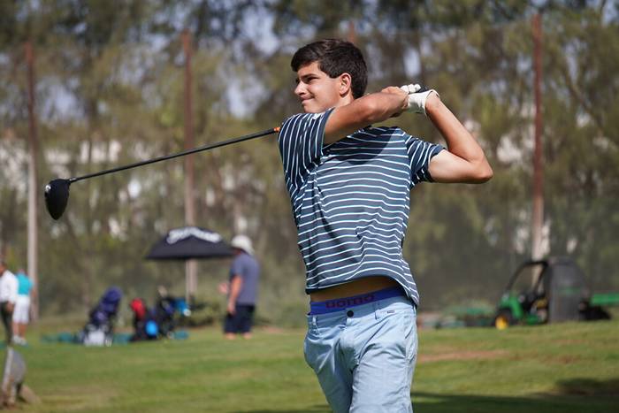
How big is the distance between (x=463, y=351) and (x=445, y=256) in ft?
40.3

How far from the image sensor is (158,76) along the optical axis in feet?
91.9

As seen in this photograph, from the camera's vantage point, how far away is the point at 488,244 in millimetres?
24688

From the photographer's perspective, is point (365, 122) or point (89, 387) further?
point (89, 387)

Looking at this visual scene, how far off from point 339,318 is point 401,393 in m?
0.33

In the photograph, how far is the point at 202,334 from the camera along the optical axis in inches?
813

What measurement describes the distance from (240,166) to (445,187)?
4.84m

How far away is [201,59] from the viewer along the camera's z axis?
27.6 meters

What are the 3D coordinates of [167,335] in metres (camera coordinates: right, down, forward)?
(-2.23, 2.03, 19.41)

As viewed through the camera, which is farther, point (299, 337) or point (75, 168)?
point (75, 168)

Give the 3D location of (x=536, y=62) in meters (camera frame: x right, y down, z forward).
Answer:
(4.40, -2.80, 23.94)

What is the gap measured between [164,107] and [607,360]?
17.6 m

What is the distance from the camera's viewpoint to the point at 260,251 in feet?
88.2

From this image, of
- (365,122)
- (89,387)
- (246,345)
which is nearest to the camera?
(365,122)

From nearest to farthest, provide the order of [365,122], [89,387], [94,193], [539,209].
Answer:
[365,122] → [89,387] → [539,209] → [94,193]

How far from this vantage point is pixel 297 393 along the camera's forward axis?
36.1 feet

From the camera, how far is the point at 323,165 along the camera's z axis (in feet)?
14.1

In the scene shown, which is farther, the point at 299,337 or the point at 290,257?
the point at 290,257

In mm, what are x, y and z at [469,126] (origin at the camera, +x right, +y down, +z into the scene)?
(3194, -1593, 24703)

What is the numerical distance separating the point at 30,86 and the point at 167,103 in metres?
3.65

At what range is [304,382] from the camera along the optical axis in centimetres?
1172

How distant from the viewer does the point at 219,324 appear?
23812 millimetres

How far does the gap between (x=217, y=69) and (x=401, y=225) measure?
23.6 meters
